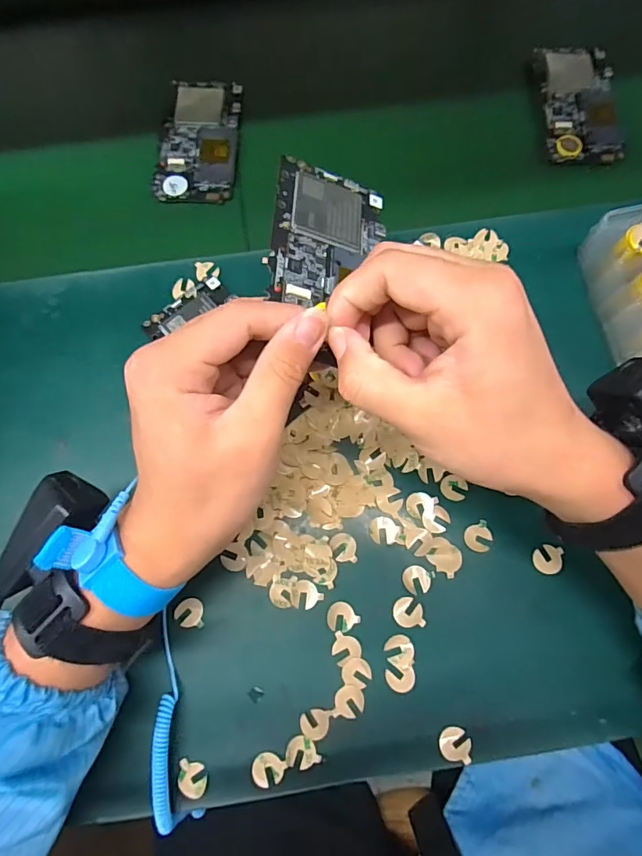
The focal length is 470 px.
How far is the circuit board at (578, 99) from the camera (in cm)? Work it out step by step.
Edge pixels: (568, 48), (587, 163)
Physical size ≈ 10.2 cm
Size in pixels = √((587 - 568)² + (163 - 48)²) = 117 px
Depth = focal length · physical size / size in pixels = 470 · 10.2 / 117 = 41.0 cm
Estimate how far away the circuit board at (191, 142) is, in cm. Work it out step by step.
Edge pixels: (202, 83), (191, 203)
Physical size ≈ 10.3 cm
Size in pixels = √((202 - 191)² + (203 - 83)²) = 121 px
Depth = focal length · physical size / size in pixels = 470 · 10.3 / 121 = 40.0 cm
